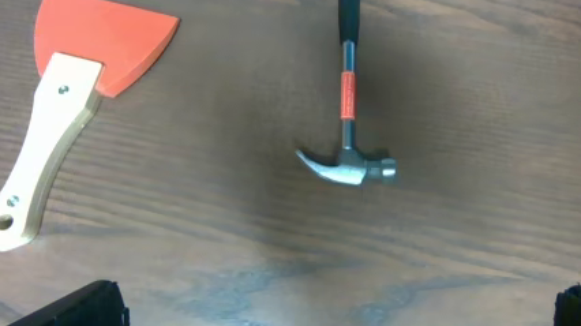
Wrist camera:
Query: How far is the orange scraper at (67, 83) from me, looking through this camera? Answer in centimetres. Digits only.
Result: 30.8
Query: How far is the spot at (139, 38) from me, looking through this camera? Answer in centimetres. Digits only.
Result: 32.1
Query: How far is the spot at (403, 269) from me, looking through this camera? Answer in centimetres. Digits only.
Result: 27.9
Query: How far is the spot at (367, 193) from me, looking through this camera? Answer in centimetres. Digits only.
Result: 29.3
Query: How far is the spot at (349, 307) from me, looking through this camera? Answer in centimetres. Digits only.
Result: 27.6
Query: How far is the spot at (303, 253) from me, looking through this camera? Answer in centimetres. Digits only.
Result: 28.6
